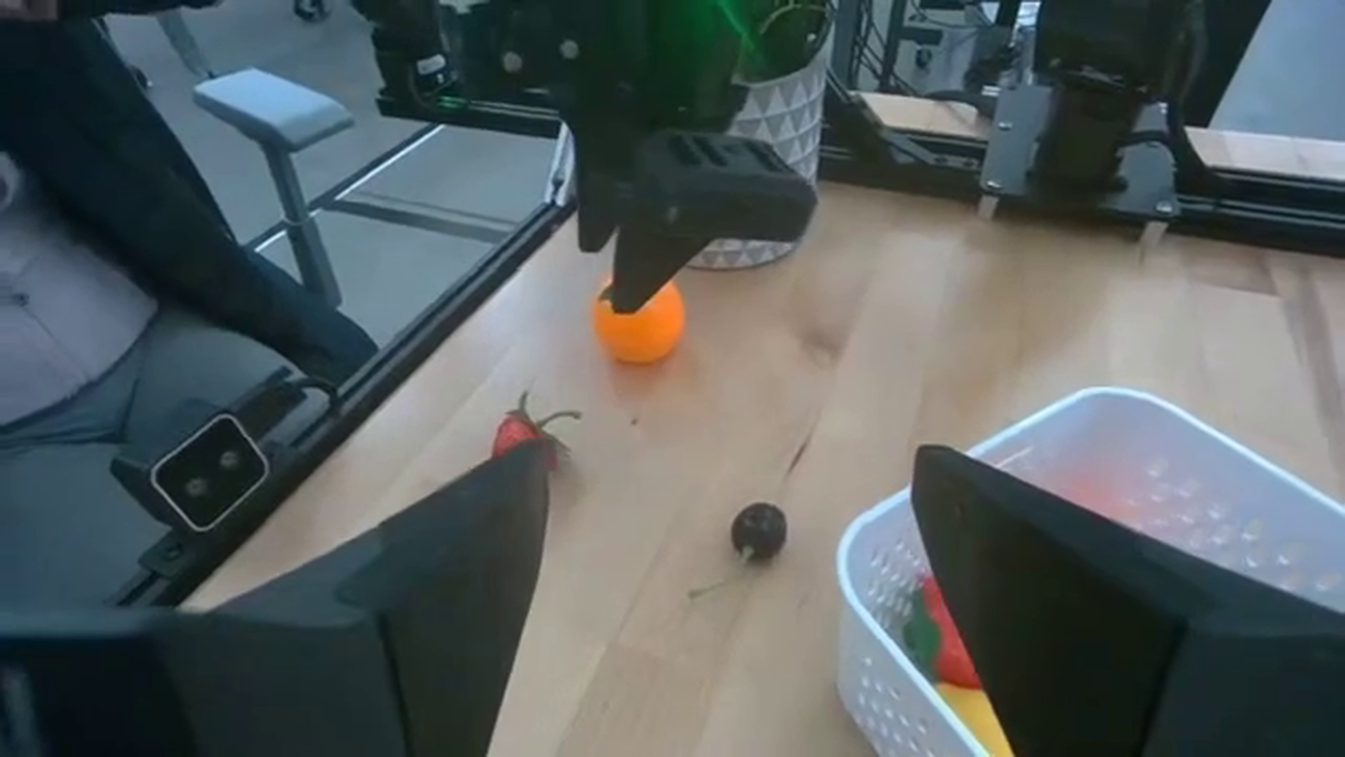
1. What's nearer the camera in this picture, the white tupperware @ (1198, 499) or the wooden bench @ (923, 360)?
the white tupperware
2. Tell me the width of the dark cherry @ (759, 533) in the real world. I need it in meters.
roughly 0.024m
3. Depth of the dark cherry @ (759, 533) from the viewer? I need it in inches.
roughly 11.6in
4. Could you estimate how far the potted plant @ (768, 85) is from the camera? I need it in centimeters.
roughly 38.8cm
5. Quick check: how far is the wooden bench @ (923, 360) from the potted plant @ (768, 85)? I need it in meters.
roughly 0.182m
